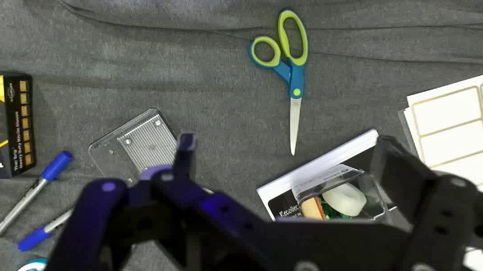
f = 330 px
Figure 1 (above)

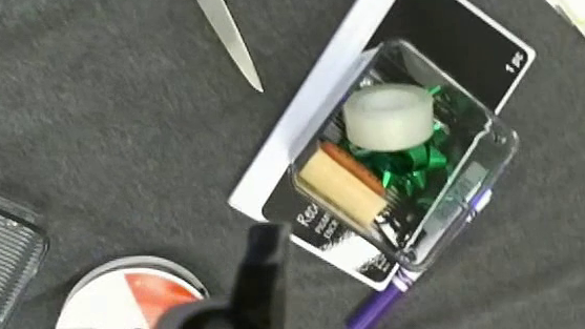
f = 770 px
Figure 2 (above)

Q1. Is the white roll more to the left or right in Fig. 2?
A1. right

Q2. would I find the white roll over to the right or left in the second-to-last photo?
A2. right

